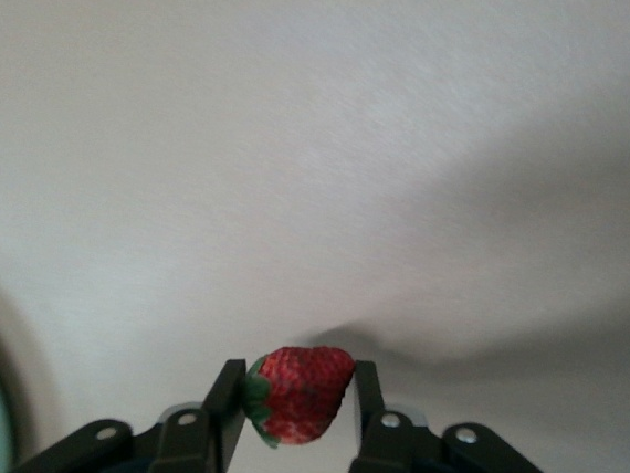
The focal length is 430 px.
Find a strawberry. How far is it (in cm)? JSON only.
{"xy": [294, 385], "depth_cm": 13.7}
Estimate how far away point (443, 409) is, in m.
0.17
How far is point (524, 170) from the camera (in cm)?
13.9
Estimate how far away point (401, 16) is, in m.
0.15
